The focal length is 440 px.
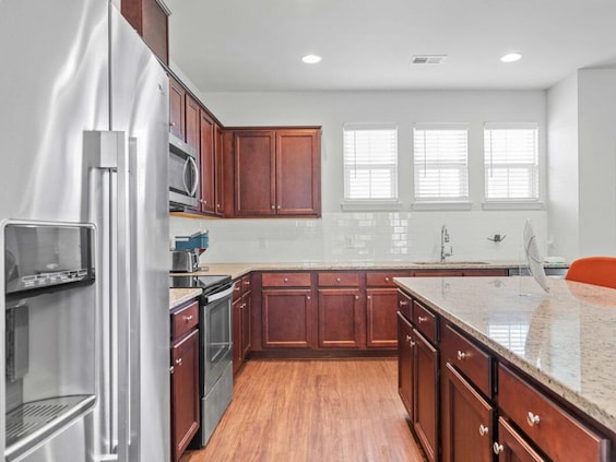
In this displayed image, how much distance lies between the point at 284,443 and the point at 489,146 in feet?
12.8

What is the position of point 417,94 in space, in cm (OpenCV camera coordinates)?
(124, -154, 490)

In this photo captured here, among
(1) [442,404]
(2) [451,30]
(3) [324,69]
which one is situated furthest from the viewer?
(3) [324,69]

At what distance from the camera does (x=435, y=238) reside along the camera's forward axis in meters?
4.88

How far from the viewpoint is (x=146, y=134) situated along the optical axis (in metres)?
1.35

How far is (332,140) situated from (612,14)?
2695 mm

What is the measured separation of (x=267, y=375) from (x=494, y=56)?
3513 mm

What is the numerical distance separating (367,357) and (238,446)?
2.00m

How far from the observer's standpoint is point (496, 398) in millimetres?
1257

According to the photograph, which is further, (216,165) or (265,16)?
(216,165)

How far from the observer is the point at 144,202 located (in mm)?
1310

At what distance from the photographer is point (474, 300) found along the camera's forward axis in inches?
74.8

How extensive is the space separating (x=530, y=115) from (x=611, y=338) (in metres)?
4.33

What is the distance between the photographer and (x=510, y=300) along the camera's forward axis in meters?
1.88

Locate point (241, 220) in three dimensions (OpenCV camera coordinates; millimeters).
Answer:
(-732, -122, 4894)

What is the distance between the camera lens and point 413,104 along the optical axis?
16.1 feet

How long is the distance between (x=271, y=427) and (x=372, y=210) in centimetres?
278

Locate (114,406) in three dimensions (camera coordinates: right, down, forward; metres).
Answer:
(-0.46, 0.42, 1.06)

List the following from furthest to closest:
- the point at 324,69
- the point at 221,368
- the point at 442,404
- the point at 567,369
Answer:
1. the point at 324,69
2. the point at 221,368
3. the point at 442,404
4. the point at 567,369

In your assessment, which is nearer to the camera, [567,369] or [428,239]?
[567,369]

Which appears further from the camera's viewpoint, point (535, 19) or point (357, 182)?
point (357, 182)

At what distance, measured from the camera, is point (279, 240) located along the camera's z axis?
4.90m

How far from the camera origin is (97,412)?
1.02 m
